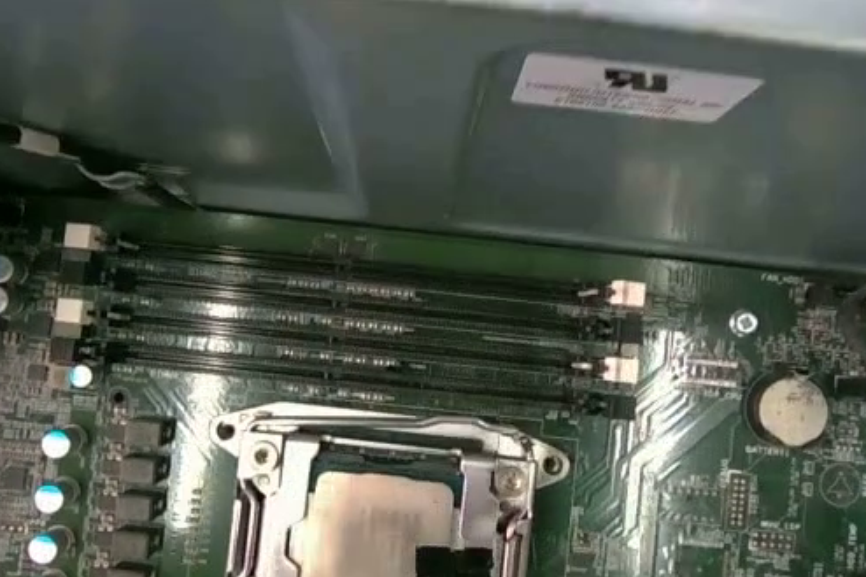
Q1. Which side of the image would the cpu cover @ <507, 500> move toward on its way to the round silver coin battery, the left or the right?
A1. right

Q2. Would the round silver coin battery turn out narrow enough for fingers spreading to 9 mm?
A2. nope

Q3. Ignoring left and right, is the cpu cover @ <507, 500> up or down from the round silver coin battery in the picture?
A3. down

